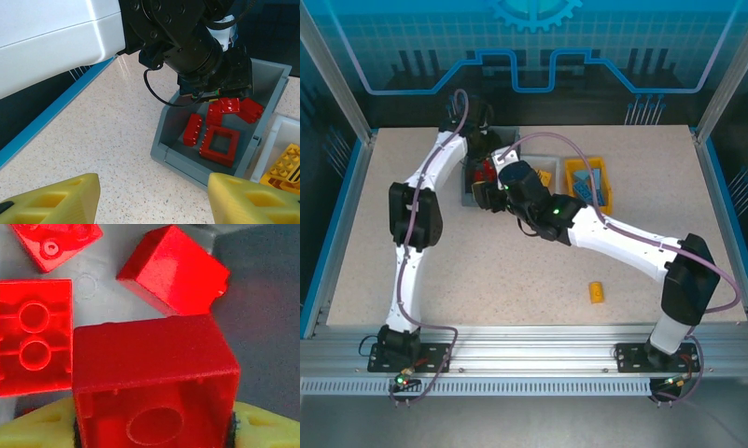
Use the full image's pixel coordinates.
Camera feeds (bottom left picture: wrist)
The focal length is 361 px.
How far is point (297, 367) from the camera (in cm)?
13.0
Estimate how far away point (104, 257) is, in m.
0.183
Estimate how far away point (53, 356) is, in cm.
15.4
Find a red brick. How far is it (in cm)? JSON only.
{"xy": [155, 386], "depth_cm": 6.9}
